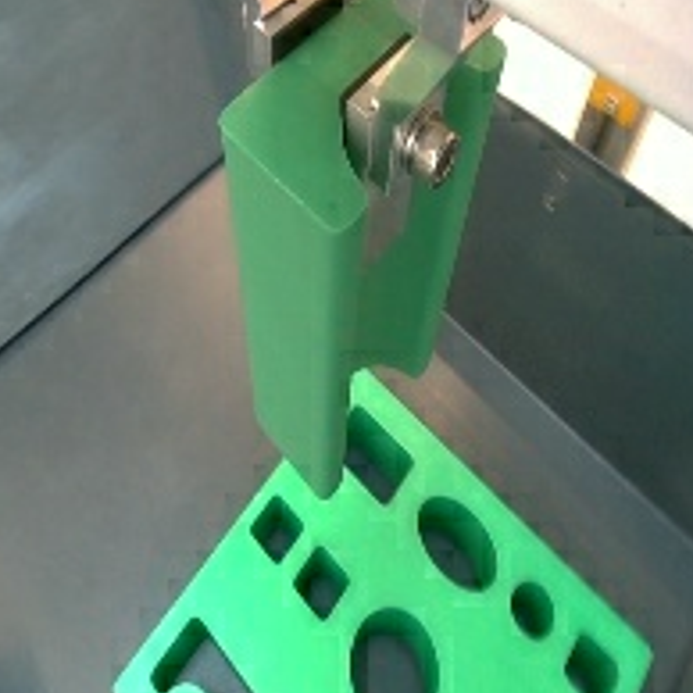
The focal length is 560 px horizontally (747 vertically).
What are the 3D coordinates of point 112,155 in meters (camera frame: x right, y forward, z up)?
(-0.223, 0.509, 0.137)

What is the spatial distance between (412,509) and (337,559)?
0.057 m

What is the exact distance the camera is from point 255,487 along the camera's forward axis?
0.431m

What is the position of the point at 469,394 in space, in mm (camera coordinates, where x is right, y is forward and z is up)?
(102, 478, -30)

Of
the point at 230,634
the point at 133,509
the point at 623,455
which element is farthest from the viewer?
the point at 623,455

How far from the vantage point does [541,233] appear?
40.7 centimetres

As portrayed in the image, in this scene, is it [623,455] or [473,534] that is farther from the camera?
[623,455]

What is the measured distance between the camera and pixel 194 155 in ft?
1.845

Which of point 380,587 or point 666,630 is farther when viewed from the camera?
point 666,630

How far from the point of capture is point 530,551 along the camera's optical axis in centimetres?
37.3

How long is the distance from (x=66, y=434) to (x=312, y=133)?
40.4 cm

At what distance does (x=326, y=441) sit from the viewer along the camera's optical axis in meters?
0.157

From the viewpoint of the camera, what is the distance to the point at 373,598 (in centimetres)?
35.5

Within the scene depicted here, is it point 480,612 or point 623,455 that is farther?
point 623,455

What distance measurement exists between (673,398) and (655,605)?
11.3 centimetres

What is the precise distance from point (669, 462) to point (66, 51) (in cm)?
54.9

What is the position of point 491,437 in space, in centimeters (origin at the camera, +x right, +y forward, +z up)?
(11.6, 46.2, -5.5)

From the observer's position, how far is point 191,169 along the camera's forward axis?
0.561 metres

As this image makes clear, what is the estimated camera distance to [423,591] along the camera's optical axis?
0.359m

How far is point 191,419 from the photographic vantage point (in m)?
0.451

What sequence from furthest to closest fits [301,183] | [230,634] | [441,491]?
[441,491], [230,634], [301,183]

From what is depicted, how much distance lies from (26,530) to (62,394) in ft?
0.289
